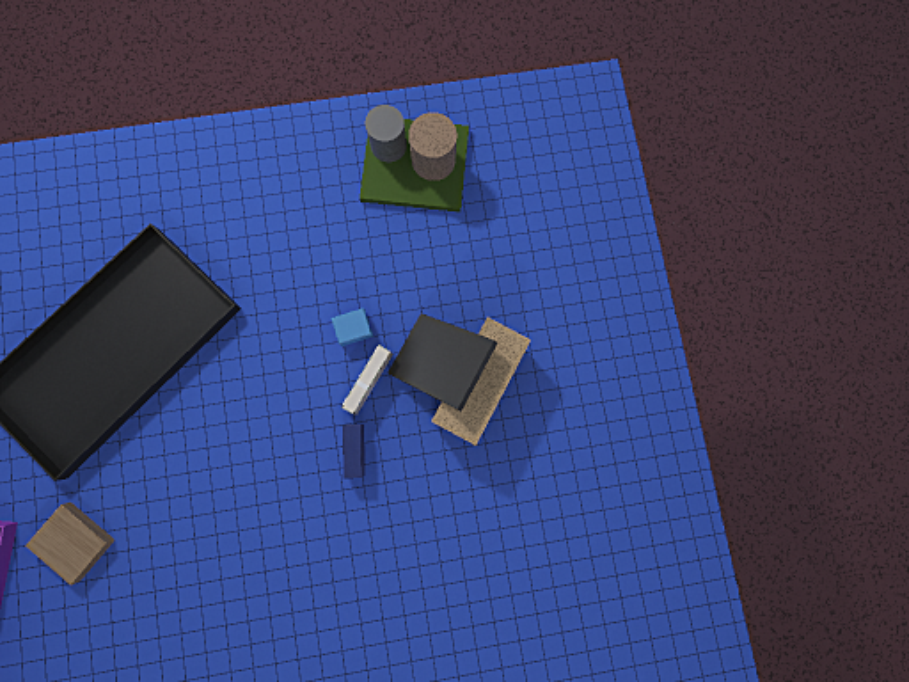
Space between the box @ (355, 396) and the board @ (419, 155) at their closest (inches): 6.6
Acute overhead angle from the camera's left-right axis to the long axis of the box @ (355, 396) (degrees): 60
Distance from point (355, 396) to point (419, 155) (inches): 10.4
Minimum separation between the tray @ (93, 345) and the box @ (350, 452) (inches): 7.0
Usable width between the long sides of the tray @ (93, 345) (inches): 5.2
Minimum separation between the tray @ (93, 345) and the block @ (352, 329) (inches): 4.2
